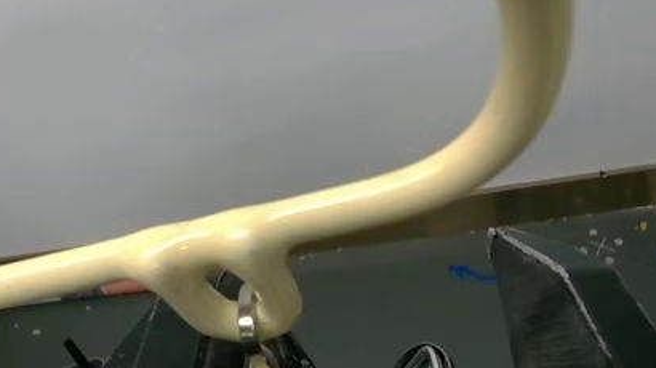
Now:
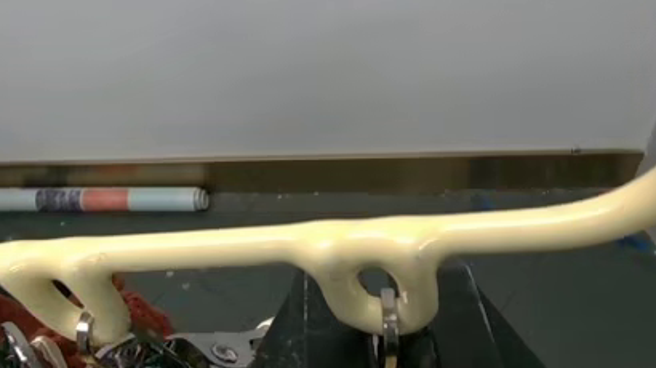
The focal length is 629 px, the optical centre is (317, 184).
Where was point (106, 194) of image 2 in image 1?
hidden
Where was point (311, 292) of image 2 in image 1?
on the gripper
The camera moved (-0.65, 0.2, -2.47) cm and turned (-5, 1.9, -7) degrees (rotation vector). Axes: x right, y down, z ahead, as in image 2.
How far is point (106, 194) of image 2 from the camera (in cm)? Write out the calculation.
Same point in image 1: hidden, so can't triangulate
Estimated depth ≈ 105.5 cm
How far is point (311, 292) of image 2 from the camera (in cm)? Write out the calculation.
Same point in image 1: it moves with the camera, so can't triangulate
Estimated depth ≈ 7.8 cm
